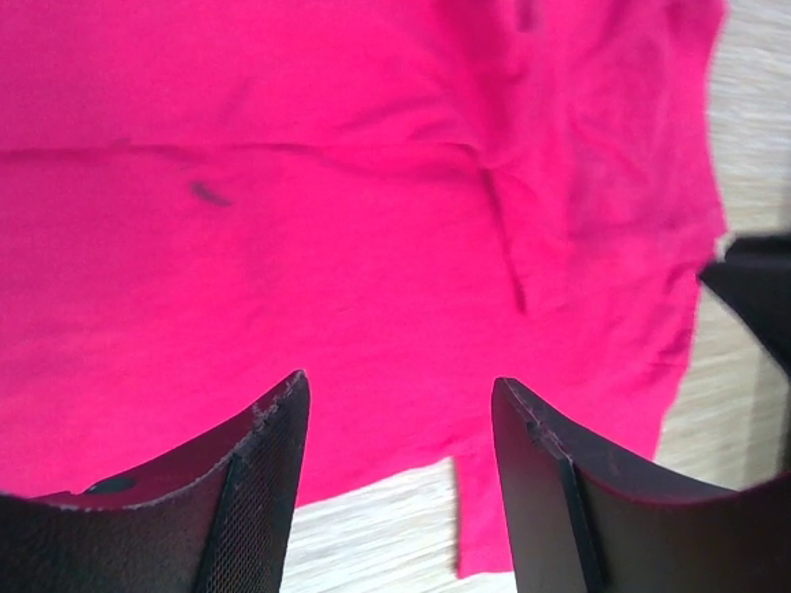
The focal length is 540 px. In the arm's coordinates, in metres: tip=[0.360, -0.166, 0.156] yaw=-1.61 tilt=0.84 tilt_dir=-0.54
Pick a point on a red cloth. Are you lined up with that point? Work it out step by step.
Red cloth: at (412, 197)
Going straight down, the gripper lands at: (274, 317)
Error right in the image ≈ 0.078 m
Error up in the image ≈ 0.060 m
Image right, in the arm's axes = (cos(yaw), sin(yaw)) = (cos(-1.61), sin(-1.61)) = (-0.039, -0.999)
Image up, in the arm's axes = (-sin(yaw), cos(yaw)) = (0.999, -0.039)
Move = error right × image right + error up × image up = 0.078 × (-0.039, -0.999) + 0.060 × (0.999, -0.039) = (0.057, -0.080) m
Goal = tip + move = (0.360, -0.166) + (0.057, -0.080) = (0.417, -0.246) m
Length of the move = √(0.057² + (-0.080)²) = 0.098 m
Lined up (within 0.02 m)? 0.098 ≥ 0.02, so no
